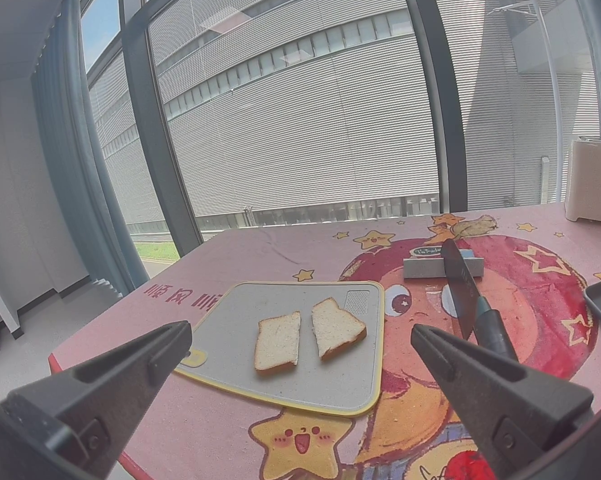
| pixel (212, 176) distance from viewpoint | 49.2 in |
| pixel (270, 339) camera depth | 10.4 in |
| pixel (93, 248) to pixel (299, 280) depth separation | 52.2 in |
| pixel (331, 191) or pixel (197, 231) farther away | Pixel (197, 231) |
| distance camera to pixel (182, 389) | 9.1 in |
